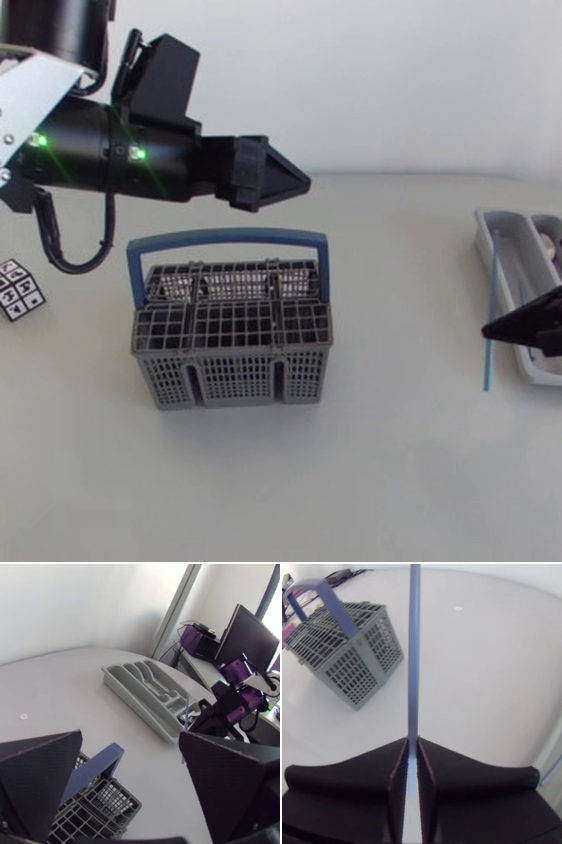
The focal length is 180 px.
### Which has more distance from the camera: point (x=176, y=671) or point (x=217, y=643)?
Point (x=217, y=643)

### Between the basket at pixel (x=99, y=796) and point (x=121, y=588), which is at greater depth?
Point (x=121, y=588)

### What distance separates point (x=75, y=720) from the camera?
461 mm

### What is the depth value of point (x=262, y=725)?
1831 mm

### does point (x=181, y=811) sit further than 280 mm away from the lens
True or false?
True

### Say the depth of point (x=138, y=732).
518 mm

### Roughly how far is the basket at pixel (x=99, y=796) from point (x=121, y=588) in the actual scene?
863 mm

